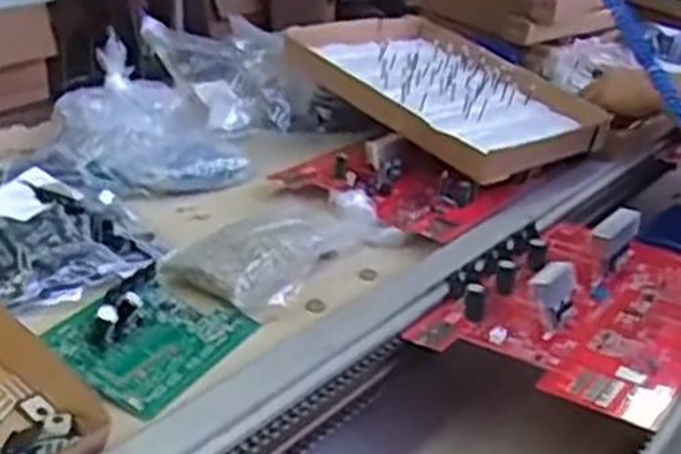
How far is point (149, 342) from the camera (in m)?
0.613
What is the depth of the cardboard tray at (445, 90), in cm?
102.2
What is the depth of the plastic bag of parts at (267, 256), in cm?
76.0
